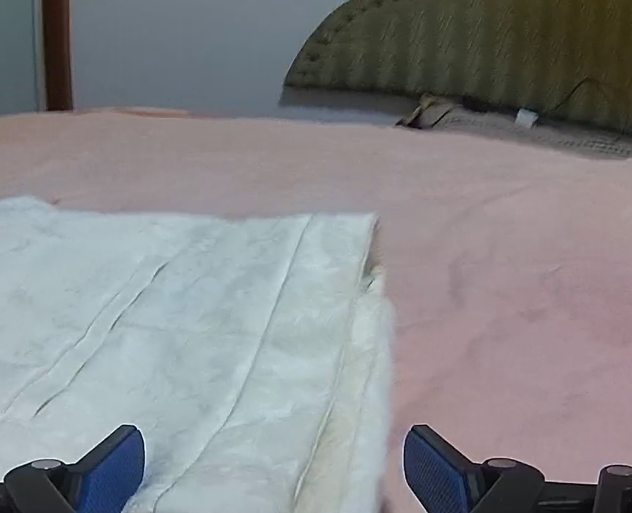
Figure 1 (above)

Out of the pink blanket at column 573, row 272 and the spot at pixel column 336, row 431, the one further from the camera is the pink blanket at column 573, row 272.
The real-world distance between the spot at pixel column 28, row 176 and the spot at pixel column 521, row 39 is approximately 1166 mm.
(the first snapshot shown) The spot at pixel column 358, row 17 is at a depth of 1279 mm.
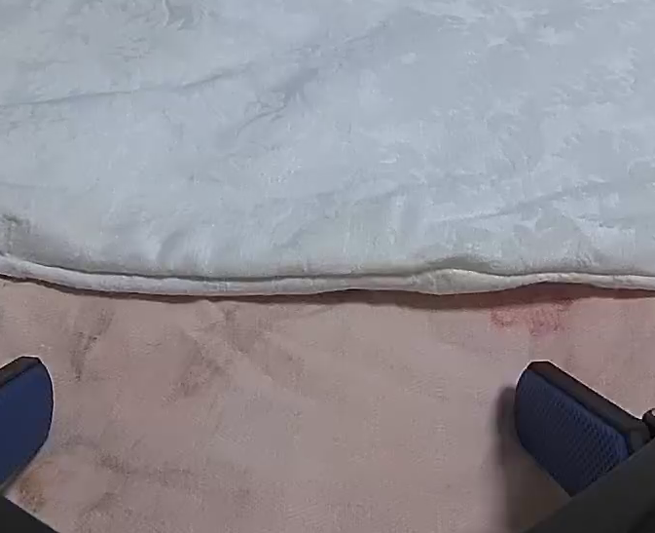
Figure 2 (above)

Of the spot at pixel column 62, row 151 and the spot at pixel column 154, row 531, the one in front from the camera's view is the spot at pixel column 154, row 531.
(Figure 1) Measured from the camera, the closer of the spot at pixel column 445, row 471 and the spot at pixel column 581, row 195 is the spot at pixel column 445, row 471.
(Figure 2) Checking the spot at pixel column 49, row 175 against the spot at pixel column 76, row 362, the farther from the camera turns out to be the spot at pixel column 49, row 175.
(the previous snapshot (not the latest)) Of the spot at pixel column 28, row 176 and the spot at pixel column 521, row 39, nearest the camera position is the spot at pixel column 28, row 176.
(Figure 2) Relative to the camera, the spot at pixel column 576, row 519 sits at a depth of 74 mm.
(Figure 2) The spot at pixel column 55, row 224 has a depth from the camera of 156 mm.
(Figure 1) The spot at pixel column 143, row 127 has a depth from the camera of 647 mm.
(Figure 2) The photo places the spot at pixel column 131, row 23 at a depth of 224 mm.
